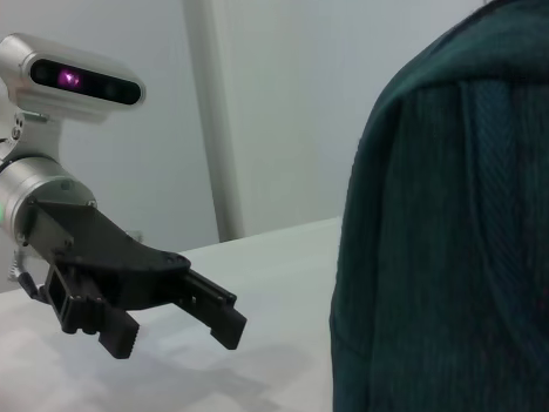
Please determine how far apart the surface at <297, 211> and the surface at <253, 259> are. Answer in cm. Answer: roughly 37.5 cm
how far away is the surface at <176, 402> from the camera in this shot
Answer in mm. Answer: Close to 447 mm.
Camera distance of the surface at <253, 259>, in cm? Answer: 76.7 cm.
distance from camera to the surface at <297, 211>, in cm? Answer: 113.4 cm, roughly.
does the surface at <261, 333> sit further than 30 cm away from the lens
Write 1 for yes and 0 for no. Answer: 1
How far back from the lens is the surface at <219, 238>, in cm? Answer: Roughly 155.1 cm from the viewpoint.
